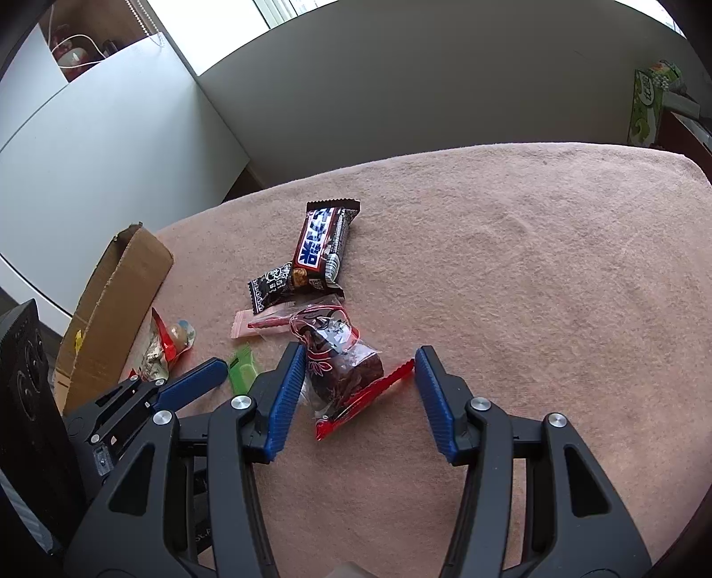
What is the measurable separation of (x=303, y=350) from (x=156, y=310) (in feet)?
0.745

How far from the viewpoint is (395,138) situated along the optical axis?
0.598m

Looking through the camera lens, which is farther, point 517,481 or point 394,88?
point 394,88

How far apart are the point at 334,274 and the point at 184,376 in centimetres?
11.3

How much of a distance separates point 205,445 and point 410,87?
647 mm

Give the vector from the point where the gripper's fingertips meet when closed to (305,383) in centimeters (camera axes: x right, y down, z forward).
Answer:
(-2.2, 0.6, -2.4)

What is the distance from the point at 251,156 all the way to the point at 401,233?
705 mm

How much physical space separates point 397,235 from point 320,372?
10.0cm

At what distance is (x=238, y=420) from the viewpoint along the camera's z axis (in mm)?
64

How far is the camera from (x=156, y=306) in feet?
0.781

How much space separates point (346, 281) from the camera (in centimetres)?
16.4

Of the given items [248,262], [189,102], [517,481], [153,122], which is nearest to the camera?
[517,481]

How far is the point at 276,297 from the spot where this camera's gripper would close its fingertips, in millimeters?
72

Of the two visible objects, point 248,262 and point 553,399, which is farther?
point 248,262

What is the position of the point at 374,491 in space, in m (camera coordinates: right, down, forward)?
(0.008, 0.091, 0.093)

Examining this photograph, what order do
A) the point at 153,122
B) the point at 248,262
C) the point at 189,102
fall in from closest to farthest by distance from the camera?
1. the point at 248,262
2. the point at 153,122
3. the point at 189,102

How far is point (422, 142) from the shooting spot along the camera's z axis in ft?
1.945

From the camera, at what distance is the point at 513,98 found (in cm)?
43.6

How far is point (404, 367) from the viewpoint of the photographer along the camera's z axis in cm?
11.8

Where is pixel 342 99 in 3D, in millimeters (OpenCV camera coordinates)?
(-32, -413, 527)

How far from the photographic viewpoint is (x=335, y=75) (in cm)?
47.8

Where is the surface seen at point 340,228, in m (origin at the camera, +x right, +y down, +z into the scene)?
(-0.010, -0.032, 0.169)

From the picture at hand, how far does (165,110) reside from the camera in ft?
1.374

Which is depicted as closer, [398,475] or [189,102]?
[398,475]

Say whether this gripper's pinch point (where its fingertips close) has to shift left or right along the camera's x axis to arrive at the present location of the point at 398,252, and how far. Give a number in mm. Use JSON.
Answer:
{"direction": "right", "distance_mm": 23}

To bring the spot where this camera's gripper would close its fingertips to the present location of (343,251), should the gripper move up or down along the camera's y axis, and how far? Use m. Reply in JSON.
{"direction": "up", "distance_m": 0.055}

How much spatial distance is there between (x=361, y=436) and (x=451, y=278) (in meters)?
0.091
